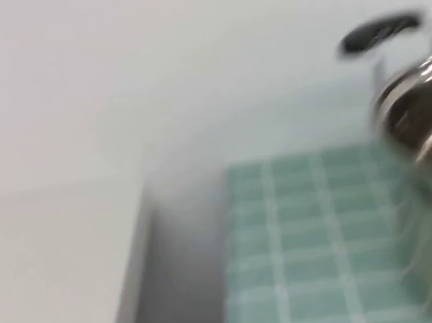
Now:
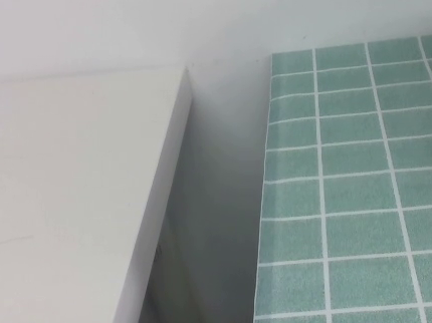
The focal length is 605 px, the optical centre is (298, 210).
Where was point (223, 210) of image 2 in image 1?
[188, 313]
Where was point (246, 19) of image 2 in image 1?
[200, 137]
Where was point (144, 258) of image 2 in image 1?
out of view
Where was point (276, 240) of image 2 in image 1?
out of view
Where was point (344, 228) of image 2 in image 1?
out of view
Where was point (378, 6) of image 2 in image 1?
[322, 118]
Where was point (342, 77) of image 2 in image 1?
[294, 187]
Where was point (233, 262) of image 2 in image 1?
out of view
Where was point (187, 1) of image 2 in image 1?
[143, 124]
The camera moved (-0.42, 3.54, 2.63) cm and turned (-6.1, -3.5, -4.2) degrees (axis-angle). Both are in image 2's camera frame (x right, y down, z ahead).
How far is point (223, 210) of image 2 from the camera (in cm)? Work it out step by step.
Match in image 1: (188, 313)
Lens distortion: small
With the camera's turn undone = (188, 313) rotated by (6.1, 3.5, 4.2) degrees = (222, 240)
Shift in y = 240 - 210 = 30 px
Pixels from centre = 240 - 210 = 30 px
Depth = (focal length · move down - pixels from centre · move ahead) / shift = (605 · 3.54 - 30 · 2.63) / 30 = (2141.7 - 78.9) / 30 = 2062.8 / 30 = 68.8 cm
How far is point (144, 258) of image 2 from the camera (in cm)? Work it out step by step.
Match in image 1: out of view, so can't triangulate
Depth ≈ 41.4 cm
